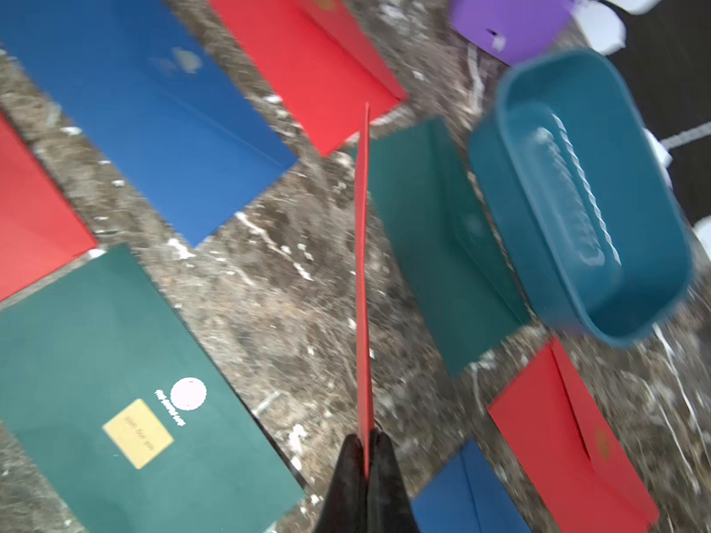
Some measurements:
Depth of point (x=392, y=35) minus depth of point (x=393, y=431)? Report lengths in centimeters. A rough figure will do. Answer in a sentence. Compared with point (x=393, y=431), point (x=392, y=35) is farther from the lens by 5cm.
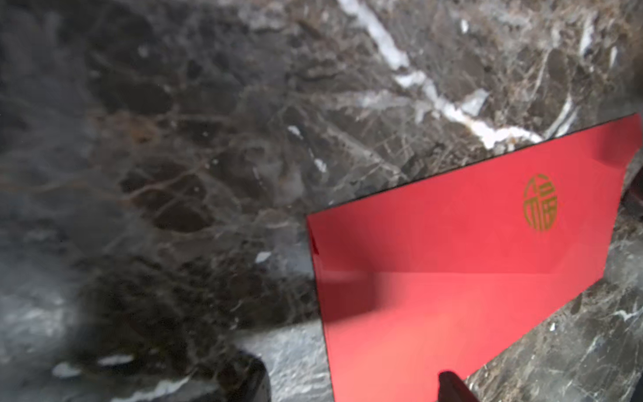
Depth of the envelope at (x=457, y=281) minus depth of point (x=333, y=303)? Report lengths in centimeters. A rough figure will do. Answer in a sentence. Compared with point (x=333, y=303), the envelope at (x=457, y=281) is farther from the lens by 3cm.
